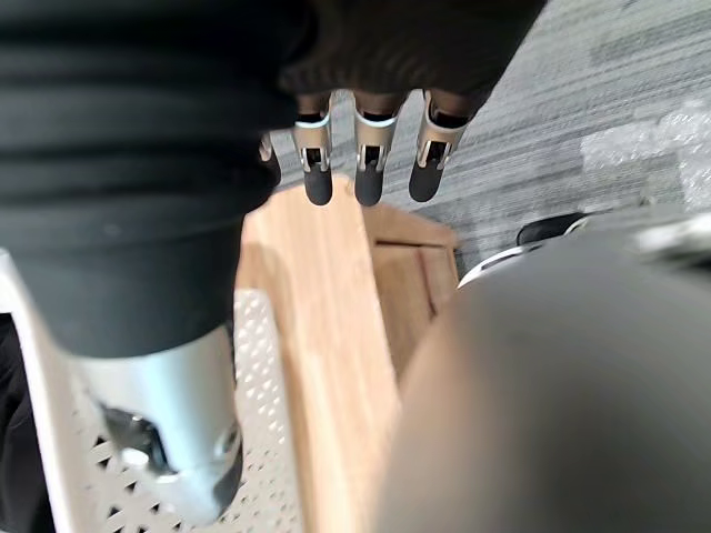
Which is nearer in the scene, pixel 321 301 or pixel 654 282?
pixel 654 282

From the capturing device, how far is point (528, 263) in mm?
136

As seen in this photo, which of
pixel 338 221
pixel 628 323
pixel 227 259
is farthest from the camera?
pixel 338 221

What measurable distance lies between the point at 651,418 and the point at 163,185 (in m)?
0.11

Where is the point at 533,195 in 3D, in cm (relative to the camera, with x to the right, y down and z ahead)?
(35.9, -16.1, 64.3)

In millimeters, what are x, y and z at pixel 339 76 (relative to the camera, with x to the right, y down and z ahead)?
(-1, -40, 65)

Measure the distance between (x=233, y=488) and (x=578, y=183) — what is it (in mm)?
732

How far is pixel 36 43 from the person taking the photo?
39mm

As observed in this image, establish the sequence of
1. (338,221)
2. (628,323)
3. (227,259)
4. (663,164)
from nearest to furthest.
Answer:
(227,259), (628,323), (338,221), (663,164)

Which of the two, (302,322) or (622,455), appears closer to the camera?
(622,455)

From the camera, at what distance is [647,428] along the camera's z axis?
0.07 metres

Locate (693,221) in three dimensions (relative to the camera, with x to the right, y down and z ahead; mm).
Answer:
(131, -22, 124)

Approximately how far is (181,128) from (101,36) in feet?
0.04

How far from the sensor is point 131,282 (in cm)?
5.4

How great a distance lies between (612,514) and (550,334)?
50mm

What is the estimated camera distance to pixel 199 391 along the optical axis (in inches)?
2.70

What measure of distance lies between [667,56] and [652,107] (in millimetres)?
91

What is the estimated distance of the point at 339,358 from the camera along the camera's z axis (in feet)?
0.93

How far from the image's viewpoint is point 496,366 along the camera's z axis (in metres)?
0.11

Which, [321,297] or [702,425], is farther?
[321,297]

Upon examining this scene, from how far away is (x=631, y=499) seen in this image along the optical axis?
0.07 meters

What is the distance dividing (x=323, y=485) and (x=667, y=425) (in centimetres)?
27.9

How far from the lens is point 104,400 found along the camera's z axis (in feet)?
0.22
